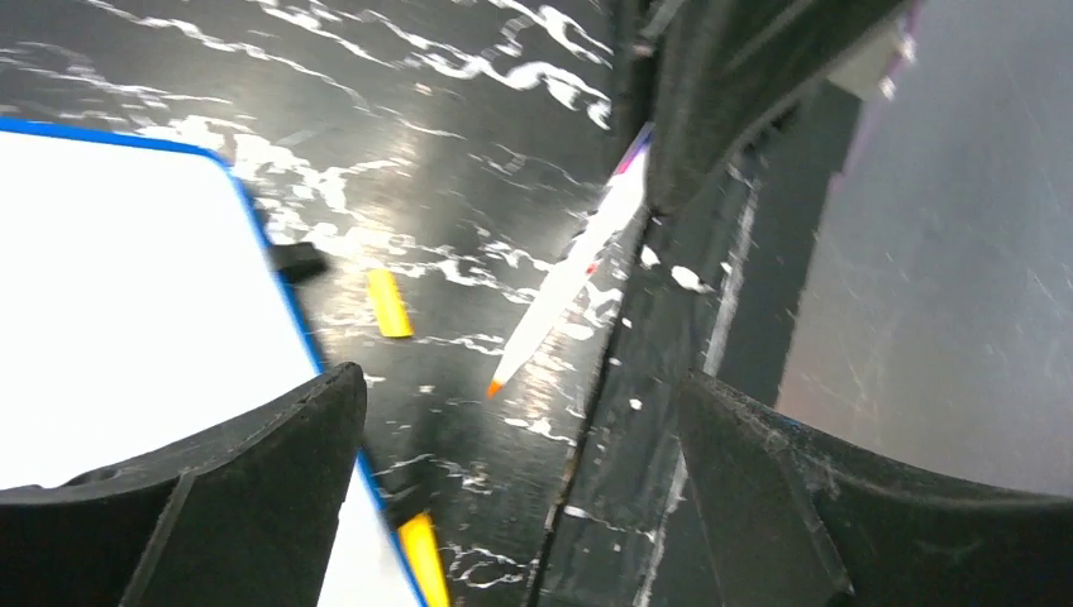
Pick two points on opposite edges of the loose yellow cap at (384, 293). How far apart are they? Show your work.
Actual size ≈ 4.3 cm
Edge pixels: (376, 269), (399, 338)
Size in pixels = √((399 - 376)² + (338 - 269)²) = 73 px
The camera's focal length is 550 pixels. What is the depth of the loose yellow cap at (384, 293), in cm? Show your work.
Distance from the camera = focal length × actual size / size in pixels = 550 × 4.3 / 73 = 32.4 cm
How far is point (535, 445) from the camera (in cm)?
33.5
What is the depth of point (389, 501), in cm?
31.0
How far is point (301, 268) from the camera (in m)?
0.31
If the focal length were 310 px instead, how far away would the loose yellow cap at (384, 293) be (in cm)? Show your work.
Distance from the camera = focal length × actual size / size in pixels = 310 × 4.3 / 73 = 18.3 cm
